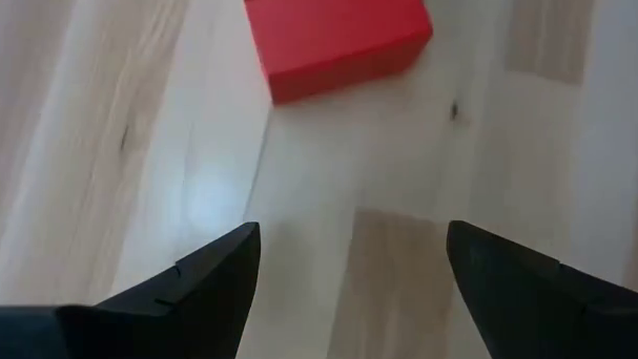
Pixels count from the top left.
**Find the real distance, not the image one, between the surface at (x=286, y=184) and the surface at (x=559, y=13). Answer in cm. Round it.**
15 cm.

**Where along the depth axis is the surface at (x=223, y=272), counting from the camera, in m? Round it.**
0.08 m.

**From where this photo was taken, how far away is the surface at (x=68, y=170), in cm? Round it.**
14 cm.

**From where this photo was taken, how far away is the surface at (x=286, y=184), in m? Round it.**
0.14 m.

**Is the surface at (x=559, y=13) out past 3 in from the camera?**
Yes.

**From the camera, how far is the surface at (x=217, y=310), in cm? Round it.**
7 cm.

